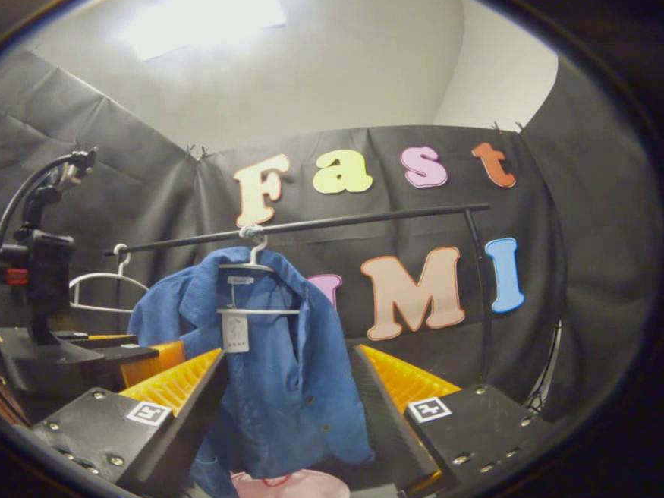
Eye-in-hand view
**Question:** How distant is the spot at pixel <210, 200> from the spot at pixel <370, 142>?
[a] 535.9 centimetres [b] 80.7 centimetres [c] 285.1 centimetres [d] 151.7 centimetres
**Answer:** [b] 80.7 centimetres

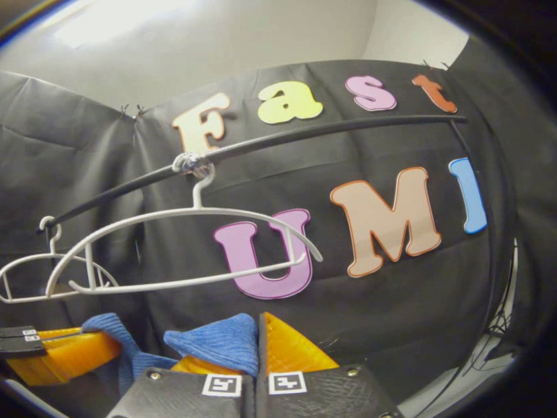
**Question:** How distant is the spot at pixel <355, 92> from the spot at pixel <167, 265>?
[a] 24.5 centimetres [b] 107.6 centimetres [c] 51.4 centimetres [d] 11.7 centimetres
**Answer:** [b] 107.6 centimetres

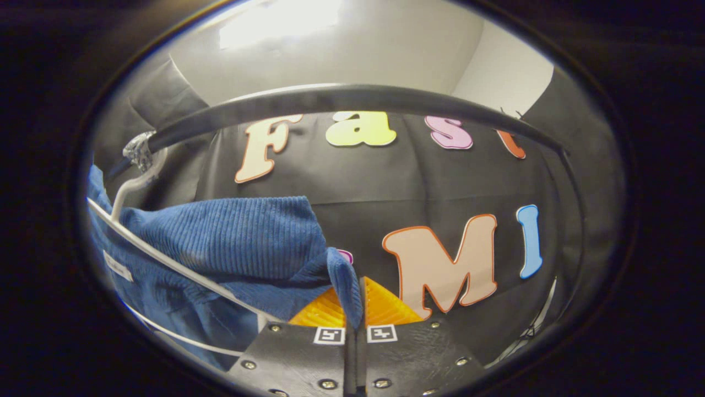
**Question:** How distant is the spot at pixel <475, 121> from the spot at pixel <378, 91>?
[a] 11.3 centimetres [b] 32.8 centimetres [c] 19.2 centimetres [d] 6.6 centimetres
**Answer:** [d] 6.6 centimetres

